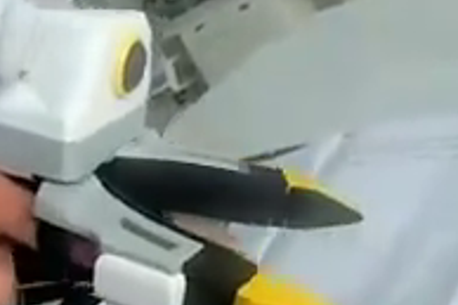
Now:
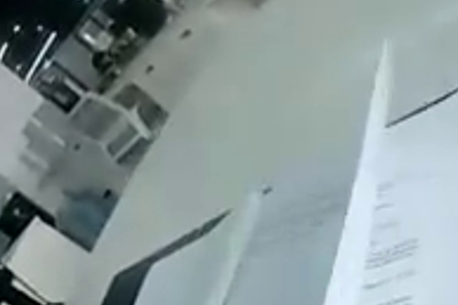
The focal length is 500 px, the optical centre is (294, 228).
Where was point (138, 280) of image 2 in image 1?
hidden
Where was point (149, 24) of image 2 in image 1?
out of view
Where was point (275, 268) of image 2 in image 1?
[346, 182]
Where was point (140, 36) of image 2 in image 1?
out of view
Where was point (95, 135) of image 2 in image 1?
hidden
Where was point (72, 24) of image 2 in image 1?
out of view
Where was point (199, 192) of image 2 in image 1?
[267, 130]
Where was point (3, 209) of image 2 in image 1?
hidden
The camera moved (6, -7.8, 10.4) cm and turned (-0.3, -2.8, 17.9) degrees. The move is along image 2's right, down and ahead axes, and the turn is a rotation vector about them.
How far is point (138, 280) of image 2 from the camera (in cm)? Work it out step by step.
Match in image 1: hidden, so can't triangulate
Depth by eye ≈ 50.5 cm
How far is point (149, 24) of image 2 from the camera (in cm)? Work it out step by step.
Match in image 1: out of view, so can't triangulate
Depth by eye ≈ 463.6 cm
